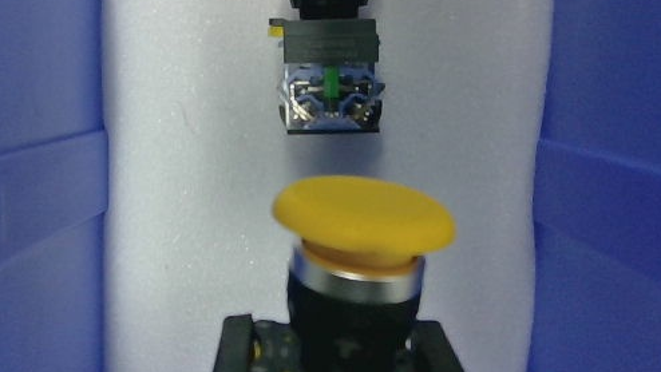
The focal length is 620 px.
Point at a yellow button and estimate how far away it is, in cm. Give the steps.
Pixel: (364, 218)
Opposite edges: (273, 208), (454, 238)
Size in the image = √((454 − 273)² + (238 − 208)²) = 183 px
True size ≈ 4.1 cm
Distance from the camera = focal length × true size ÷ size in the image = 620 × 4.1 ÷ 183 = 13.9 cm
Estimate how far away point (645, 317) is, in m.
0.170
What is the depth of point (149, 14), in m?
0.240
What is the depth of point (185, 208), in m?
0.248
